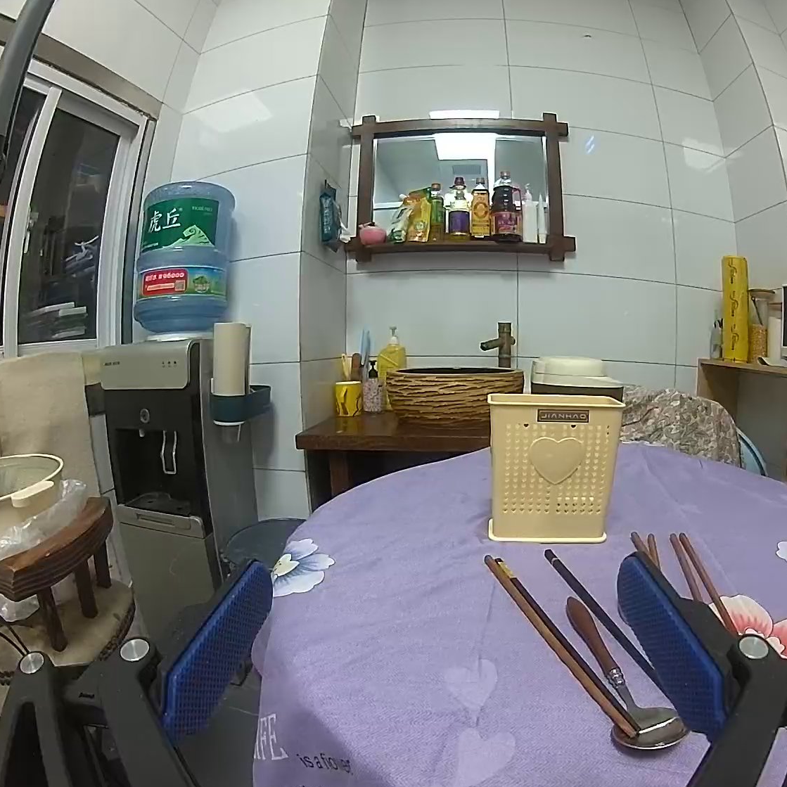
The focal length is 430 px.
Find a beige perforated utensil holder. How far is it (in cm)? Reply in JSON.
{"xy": [554, 447], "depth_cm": 42.5}
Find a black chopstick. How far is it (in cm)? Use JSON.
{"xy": [558, 565], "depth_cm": 39.6}
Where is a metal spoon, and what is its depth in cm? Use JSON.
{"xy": [660, 726], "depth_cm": 18.1}
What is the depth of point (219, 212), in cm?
86.1
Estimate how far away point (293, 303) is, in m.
1.04
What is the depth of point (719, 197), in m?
1.23
